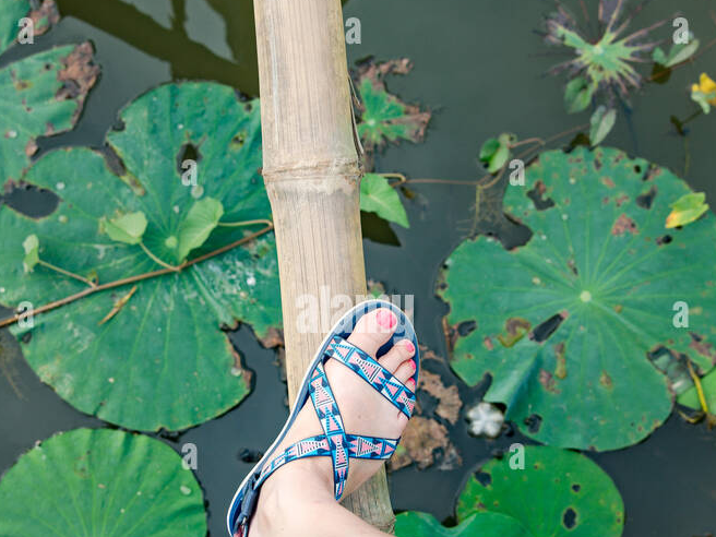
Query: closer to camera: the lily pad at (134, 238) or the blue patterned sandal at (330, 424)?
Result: The blue patterned sandal, by the look of it.
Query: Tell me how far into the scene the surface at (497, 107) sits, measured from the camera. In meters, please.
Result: I'd estimate 1.181 meters.
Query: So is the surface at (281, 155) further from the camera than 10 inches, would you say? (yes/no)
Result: Yes.
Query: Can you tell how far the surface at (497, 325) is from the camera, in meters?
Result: 1.091 meters.
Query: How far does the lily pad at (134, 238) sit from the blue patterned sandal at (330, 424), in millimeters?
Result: 411 millimeters or so.
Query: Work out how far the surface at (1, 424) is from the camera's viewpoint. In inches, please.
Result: The surface at (1, 424) sits about 44.9 inches away.
